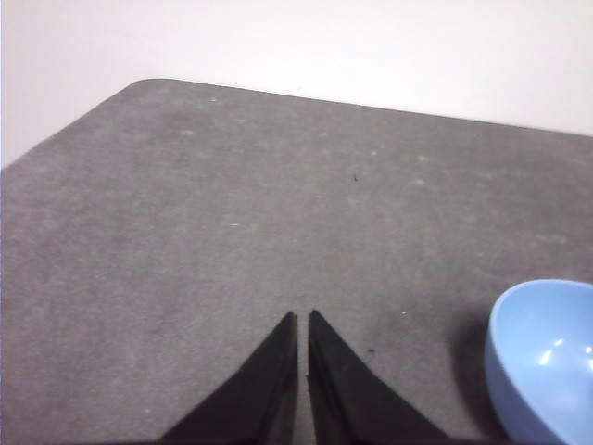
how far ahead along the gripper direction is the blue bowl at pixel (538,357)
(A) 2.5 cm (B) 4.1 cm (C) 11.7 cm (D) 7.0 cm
(C)
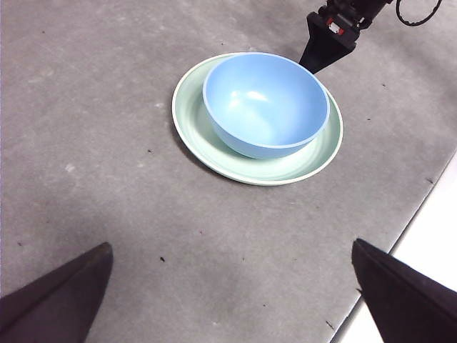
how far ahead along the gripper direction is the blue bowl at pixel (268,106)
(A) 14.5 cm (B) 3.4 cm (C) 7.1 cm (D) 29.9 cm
(D)
